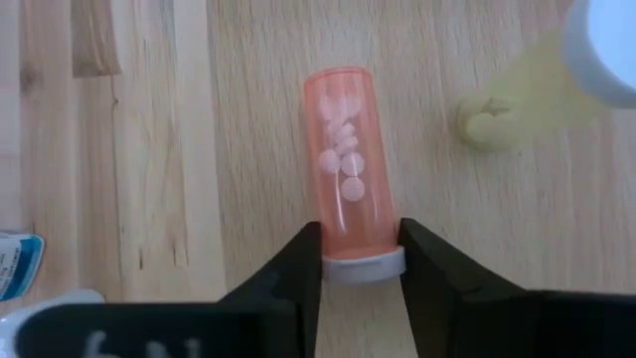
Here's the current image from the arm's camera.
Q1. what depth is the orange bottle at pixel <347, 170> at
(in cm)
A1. It's roughly 9.9 centimeters from the lens.

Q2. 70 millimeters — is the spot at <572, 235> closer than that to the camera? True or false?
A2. False.

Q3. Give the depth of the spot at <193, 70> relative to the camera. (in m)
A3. Approximately 0.272 meters.

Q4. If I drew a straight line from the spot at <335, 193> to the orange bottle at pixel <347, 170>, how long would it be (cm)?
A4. Close to 0.8 centimeters.

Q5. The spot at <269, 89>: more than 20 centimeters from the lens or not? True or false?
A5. False.

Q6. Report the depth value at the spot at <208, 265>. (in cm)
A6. The camera is 25.6 centimeters from the spot at <208, 265>.

